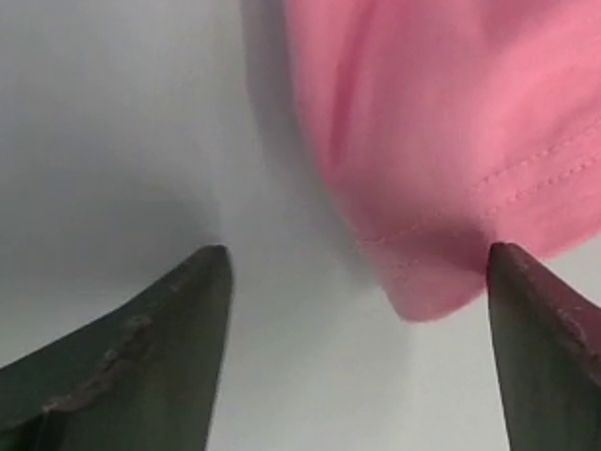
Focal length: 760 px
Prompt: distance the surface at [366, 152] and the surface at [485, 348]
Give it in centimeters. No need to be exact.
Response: 7 cm

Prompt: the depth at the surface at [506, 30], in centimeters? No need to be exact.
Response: 14 cm

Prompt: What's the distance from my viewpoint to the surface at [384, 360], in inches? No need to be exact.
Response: 7 in

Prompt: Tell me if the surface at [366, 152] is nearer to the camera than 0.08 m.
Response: no

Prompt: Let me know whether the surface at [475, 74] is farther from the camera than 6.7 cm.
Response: yes

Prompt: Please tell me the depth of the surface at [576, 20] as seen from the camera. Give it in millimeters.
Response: 143 mm

